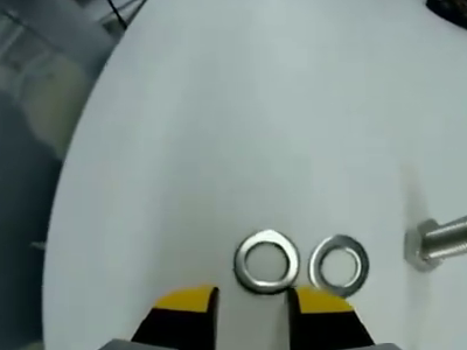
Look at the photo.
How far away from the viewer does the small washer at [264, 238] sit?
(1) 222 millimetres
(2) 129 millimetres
2
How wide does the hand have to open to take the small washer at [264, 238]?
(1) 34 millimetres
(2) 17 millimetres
1
